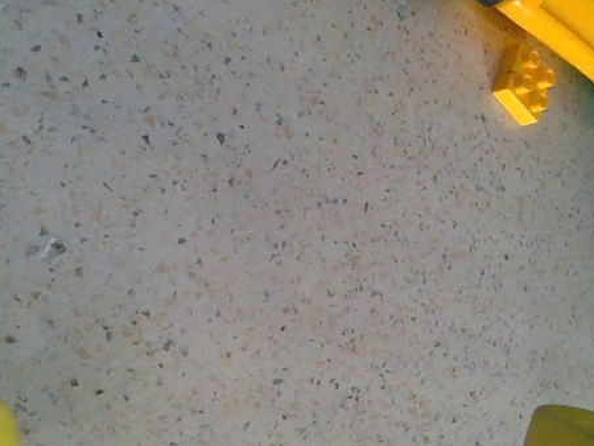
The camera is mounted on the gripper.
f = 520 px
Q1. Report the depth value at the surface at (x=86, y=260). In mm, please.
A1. 153

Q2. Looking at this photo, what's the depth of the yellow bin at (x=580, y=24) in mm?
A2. 257

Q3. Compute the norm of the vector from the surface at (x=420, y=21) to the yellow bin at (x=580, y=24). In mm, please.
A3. 78

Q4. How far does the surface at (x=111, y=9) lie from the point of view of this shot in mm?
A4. 163

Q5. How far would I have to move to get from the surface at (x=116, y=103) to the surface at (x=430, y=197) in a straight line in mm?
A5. 150

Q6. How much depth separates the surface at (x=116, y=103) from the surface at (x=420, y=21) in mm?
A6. 88

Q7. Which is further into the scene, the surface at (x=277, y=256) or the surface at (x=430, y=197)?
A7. surface at (x=430, y=197)

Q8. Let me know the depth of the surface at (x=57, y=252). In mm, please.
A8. 149

